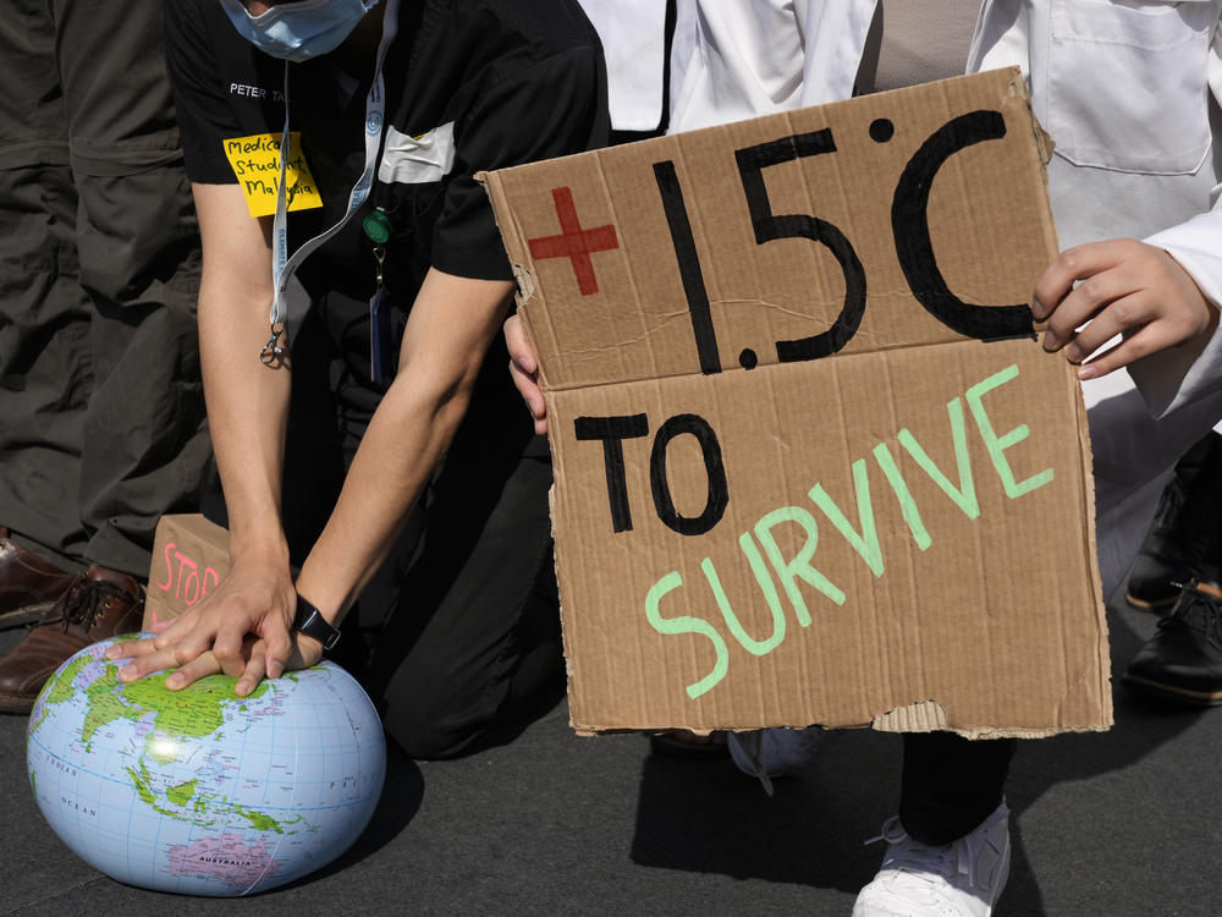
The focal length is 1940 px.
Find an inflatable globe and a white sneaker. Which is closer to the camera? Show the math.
Inflatable globe: pixel (204, 774), depth ~ 182.7 cm
White sneaker: pixel (775, 750), depth ~ 216.3 cm
Compare the depths: 182.7 < 216.3
Answer: inflatable globe
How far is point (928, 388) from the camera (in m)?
1.614
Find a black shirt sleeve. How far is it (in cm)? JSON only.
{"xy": [516, 139], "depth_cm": 204.2}
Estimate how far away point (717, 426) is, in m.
1.671
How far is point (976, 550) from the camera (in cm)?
162.2
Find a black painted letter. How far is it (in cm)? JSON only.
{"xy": [923, 245], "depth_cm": 160.1}
